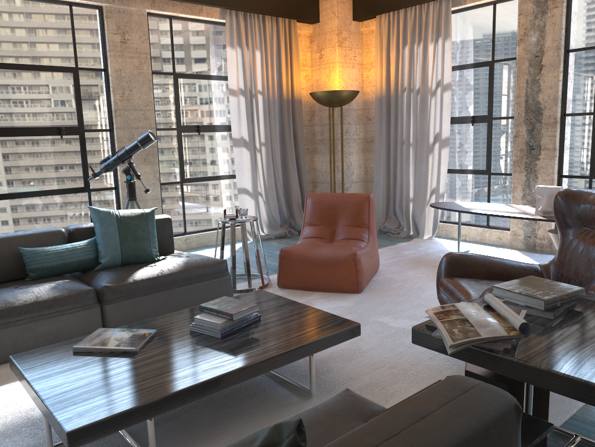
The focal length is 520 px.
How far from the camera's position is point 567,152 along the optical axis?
208 inches

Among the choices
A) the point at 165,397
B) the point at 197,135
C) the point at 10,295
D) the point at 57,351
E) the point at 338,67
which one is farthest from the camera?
the point at 338,67

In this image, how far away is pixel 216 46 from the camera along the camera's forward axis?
6.27 metres

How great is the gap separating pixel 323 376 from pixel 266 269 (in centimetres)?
201

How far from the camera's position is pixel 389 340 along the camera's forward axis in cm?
327

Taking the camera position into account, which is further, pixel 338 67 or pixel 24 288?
pixel 338 67

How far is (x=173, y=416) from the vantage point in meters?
2.45

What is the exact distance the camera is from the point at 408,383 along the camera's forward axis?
2.73m

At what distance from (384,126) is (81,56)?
3.65 meters

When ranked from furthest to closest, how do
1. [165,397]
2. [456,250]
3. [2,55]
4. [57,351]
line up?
[456,250]
[2,55]
[57,351]
[165,397]

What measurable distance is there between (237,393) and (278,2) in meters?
5.26

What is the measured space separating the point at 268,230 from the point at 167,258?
2.65 metres

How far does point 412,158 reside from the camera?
21.0 feet

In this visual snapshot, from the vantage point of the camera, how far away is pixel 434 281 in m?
4.55

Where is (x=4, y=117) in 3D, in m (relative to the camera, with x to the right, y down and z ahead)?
(-2.78, -1.00, 4.89)

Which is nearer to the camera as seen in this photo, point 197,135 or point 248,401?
point 248,401

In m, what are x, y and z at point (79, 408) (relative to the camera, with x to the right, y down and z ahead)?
(-0.83, 0.70, 1.96)

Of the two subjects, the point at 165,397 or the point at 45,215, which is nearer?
the point at 165,397

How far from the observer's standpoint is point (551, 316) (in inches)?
79.5

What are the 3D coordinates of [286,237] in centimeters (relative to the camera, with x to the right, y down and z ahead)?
(-14, 18, 674)

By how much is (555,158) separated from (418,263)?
1807 mm

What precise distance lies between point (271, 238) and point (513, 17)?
3.75 m

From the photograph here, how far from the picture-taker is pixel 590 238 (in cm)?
285
